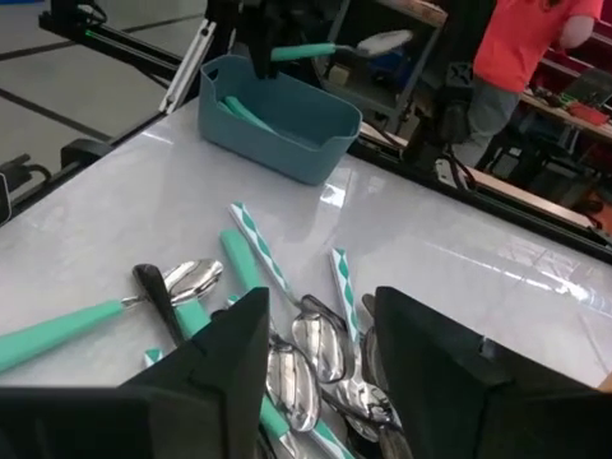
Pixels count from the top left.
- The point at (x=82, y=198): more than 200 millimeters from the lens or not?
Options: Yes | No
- Yes
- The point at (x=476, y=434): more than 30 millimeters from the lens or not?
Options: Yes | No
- Yes
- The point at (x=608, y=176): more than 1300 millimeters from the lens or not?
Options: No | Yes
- Yes
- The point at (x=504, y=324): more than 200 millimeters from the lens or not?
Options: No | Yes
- Yes
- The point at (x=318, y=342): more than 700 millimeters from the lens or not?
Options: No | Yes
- No
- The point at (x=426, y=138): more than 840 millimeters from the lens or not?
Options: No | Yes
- No
